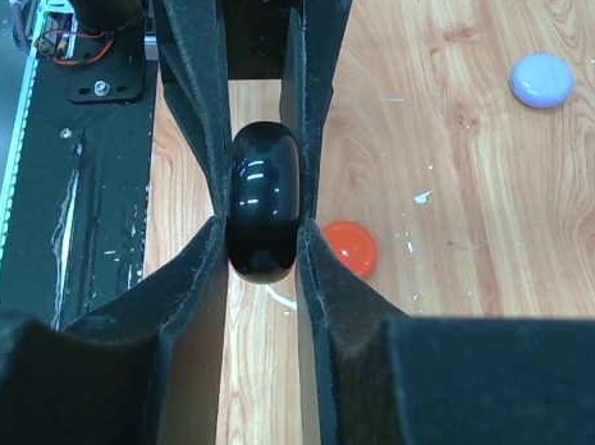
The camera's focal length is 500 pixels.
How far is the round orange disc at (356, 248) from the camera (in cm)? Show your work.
True span ≈ 4.6 cm
Opposite edges: (338, 221), (372, 273)
Apparent span = sqrt((372 - 338)^2 + (273 - 221)^2) = 62 px
Depth = focal length * true span / apparent span = 500 * 4.6 / 62 = 37.1 cm
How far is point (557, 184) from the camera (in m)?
0.401
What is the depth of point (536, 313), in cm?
36.4
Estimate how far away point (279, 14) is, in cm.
18.9
